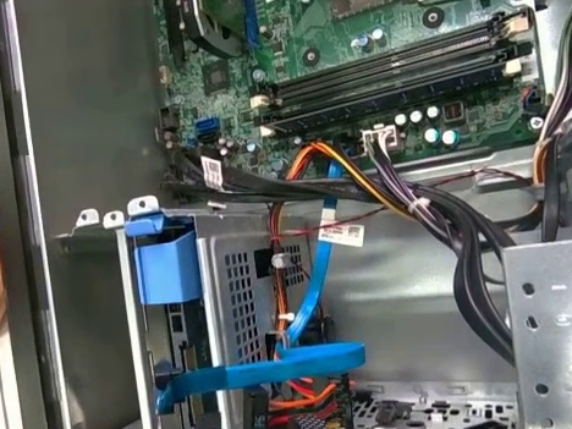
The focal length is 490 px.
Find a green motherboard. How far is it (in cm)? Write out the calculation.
Pixel: (341, 17)
Opposite edges: (160, 62), (534, 62)
Size in the image = 534 - 160 = 374 px
Actual size ≈ 25.0 cm
Distance from the camera = focal length × actual size / size in the image = 490 × 25.0 / 374 = 32.8 cm
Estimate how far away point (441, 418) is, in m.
0.276
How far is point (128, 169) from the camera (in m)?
0.325
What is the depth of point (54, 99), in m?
0.259
